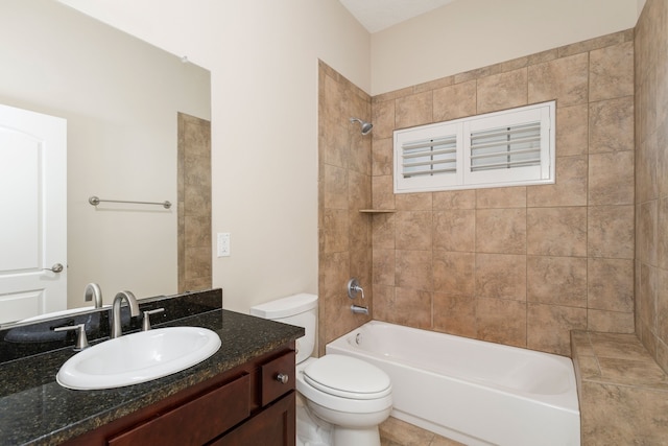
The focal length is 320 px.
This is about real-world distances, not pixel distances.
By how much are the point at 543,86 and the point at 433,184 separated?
944 mm

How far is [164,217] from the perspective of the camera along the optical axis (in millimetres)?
1363

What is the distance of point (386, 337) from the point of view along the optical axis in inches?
104

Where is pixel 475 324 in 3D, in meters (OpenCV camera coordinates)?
(1.05, 0.75, 2.36)

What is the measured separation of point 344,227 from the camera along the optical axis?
247 cm

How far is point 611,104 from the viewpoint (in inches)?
75.7

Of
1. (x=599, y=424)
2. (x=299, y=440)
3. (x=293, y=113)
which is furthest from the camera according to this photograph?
(x=293, y=113)

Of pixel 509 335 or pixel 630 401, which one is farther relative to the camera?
pixel 509 335

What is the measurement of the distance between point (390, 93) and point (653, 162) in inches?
70.9

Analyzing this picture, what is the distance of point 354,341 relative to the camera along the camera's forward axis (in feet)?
7.91

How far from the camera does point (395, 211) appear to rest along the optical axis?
8.62 ft

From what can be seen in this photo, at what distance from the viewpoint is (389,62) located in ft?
9.04

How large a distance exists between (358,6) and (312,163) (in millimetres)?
1364

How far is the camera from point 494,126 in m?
2.29

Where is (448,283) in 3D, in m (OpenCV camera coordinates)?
(0.89, 0.47, 2.47)

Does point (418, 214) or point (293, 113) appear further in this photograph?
point (418, 214)

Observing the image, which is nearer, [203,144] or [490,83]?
[203,144]

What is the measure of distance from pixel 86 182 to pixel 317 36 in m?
1.76

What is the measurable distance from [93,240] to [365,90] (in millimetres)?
2331

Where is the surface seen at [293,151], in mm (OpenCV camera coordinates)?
(-255, -450, 2020)

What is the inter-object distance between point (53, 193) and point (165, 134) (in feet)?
1.56

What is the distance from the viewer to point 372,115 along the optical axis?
9.34 feet

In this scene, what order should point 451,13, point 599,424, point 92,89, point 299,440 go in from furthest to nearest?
1. point 451,13
2. point 299,440
3. point 599,424
4. point 92,89
